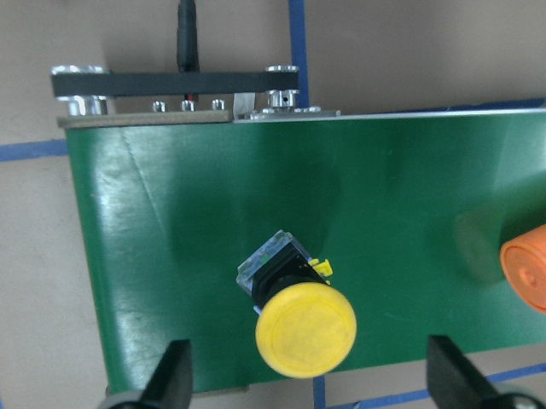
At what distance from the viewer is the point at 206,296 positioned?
0.211 metres

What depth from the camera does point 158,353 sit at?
0.213 meters

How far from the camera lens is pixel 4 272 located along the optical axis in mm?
263

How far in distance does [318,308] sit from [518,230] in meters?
0.149

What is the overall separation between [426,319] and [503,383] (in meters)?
0.199

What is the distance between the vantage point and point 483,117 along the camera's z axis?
8.41 inches

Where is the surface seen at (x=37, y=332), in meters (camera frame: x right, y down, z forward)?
(-0.167, 0.089, 0.277)

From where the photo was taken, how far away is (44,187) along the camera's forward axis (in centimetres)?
25.3

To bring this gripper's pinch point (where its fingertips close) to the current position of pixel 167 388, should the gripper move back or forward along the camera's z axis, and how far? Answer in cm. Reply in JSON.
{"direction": "back", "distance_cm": 4.5}

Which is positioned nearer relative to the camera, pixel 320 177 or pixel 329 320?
pixel 329 320

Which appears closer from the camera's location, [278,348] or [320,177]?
[278,348]

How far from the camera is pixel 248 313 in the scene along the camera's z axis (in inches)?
8.53

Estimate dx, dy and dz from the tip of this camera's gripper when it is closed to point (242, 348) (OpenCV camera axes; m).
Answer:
(-0.031, 0.022, 0.061)

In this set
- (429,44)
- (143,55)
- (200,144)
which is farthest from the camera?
(429,44)

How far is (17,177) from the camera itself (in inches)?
9.81

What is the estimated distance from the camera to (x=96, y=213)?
0.630 feet

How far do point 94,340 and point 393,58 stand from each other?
0.290m

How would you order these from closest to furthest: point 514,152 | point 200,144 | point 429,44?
1. point 200,144
2. point 514,152
3. point 429,44

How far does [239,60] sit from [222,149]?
0.290ft

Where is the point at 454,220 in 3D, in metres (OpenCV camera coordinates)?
(0.102, 0.008, 0.225)

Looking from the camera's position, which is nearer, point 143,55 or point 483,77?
point 143,55

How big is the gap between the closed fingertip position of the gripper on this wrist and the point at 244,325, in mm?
65

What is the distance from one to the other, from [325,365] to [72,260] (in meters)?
0.192

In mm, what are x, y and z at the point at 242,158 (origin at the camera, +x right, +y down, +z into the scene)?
(-16, -24, 197)

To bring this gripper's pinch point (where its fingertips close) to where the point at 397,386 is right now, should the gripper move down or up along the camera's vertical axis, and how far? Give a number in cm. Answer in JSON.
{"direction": "down", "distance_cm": 9.9}

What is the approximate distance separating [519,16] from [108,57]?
0.280 metres

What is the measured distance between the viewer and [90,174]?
18.7cm
